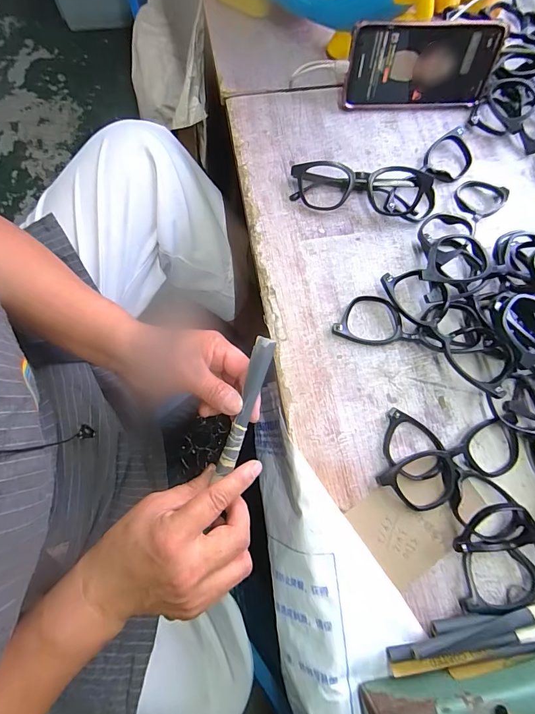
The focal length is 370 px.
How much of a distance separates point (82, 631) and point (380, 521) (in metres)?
0.239

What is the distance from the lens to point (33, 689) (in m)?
0.257

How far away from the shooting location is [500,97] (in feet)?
1.438

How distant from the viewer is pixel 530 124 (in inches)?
17.27

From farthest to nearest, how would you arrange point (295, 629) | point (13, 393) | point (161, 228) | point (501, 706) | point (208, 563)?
point (161, 228), point (295, 629), point (501, 706), point (208, 563), point (13, 393)

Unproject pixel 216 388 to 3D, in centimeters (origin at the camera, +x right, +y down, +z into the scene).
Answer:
(-4.2, 2.1, 29.5)

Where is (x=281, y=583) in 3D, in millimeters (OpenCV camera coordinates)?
(10, 197, 357)

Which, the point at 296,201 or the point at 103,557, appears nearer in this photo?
the point at 103,557

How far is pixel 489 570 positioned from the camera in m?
0.350

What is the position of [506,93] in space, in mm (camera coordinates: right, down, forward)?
(287, -322, 434)

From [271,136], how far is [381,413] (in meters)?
0.316

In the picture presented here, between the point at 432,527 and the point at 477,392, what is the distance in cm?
12.9

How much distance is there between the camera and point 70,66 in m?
1.173

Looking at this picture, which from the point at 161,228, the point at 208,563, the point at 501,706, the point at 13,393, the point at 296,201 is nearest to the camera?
the point at 13,393

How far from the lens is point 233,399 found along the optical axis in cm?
29.4

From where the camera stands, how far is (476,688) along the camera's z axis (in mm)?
303

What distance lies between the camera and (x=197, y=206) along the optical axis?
455mm

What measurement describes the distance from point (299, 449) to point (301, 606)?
0.127 meters

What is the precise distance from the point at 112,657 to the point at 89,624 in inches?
8.02

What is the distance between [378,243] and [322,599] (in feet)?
1.079

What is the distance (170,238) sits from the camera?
44.4cm

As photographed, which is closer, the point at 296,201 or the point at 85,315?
the point at 85,315
